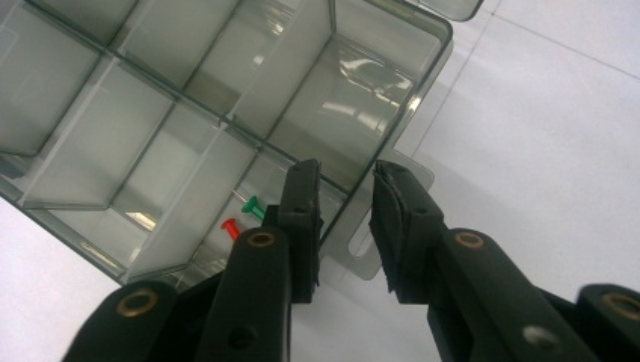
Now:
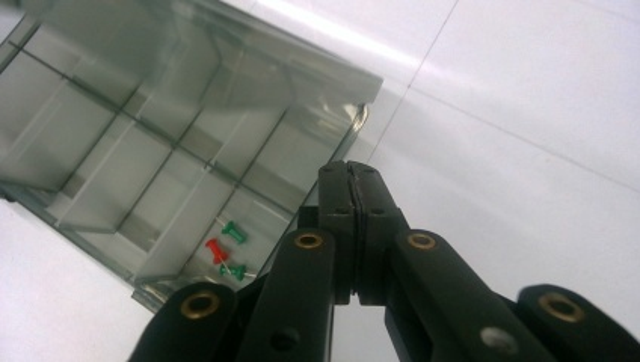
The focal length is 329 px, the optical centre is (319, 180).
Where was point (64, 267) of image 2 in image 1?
[47, 250]
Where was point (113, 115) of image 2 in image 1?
[97, 56]
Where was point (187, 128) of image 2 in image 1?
[194, 73]
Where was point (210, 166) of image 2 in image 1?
[226, 122]
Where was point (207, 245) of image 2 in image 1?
[223, 226]
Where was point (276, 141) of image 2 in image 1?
[311, 89]
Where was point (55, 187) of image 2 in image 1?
[29, 151]
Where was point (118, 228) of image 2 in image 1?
[110, 203]
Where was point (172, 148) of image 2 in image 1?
[175, 99]
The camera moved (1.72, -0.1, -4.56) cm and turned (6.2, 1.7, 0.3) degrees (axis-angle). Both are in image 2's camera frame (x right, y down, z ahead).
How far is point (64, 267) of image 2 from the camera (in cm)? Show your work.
Same point in image 1: (47, 250)
Lens distortion: small
With the camera's turn undone = (47, 250) rotated by (-6.2, -1.7, -0.3) degrees = (22, 292)
Disparity in x = 22 - 64 = -42 px
Pixels from centre = 22 - 319 = -297 px
Depth = (focal length × move right - pixels from centre × move ahead) / disparity = (329 × 1.72 - (-297) × (-4.56)) / (-42) = (565.88 - 1354.32) / (-42) = -788.44 / (-42) = 18.8 cm
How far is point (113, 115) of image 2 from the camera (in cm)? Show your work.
Same point in image 1: (97, 56)
Lens distortion: small
With the camera's turn undone = (97, 56) rotated by (-6.2, -1.7, -0.3) degrees = (90, 94)
Disparity in x = 90 - 113 = -23 px
Pixels from centre = 90 - 319 = -229 px
Depth = (focal length × move right - pixels from centre × move ahead) / disparity = (329 × 1.72 - (-229) × (-4.56)) / (-23) = (565.88 - 1044.24) / (-23) = -478.36 / (-23) = 20.8 cm
